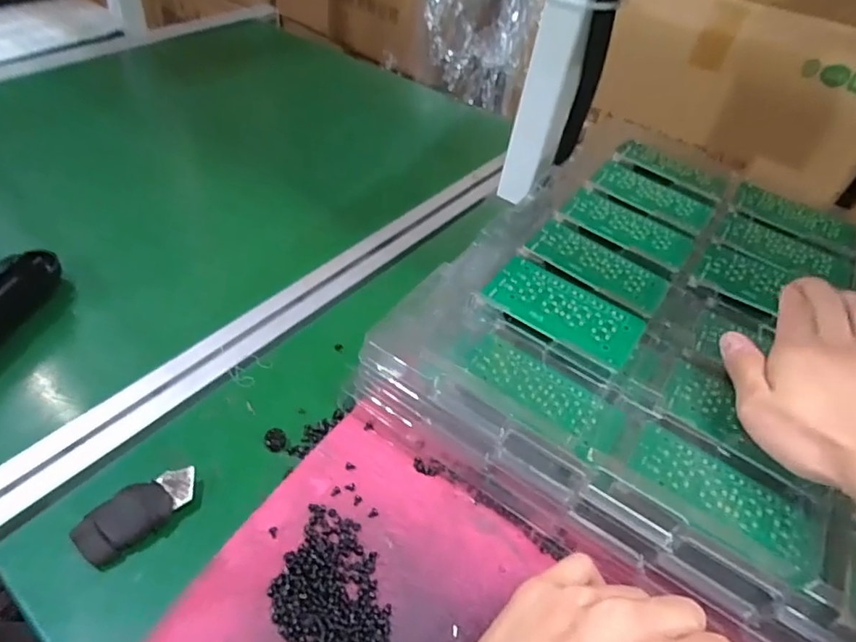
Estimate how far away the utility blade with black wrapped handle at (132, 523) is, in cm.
34.7
